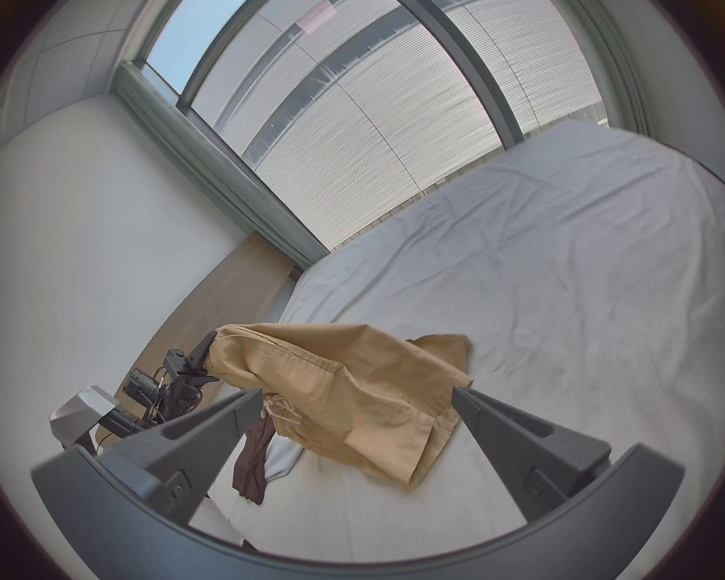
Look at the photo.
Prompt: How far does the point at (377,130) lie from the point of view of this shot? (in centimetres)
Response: Approx. 95.7 cm.

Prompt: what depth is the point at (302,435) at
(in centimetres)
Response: Approx. 41.1 cm.

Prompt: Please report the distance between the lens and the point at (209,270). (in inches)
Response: Approx. 40.6 in.

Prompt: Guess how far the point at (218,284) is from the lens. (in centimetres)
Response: Approx. 99.1 cm.

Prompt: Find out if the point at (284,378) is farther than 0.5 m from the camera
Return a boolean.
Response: False

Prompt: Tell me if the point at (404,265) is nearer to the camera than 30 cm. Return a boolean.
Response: False

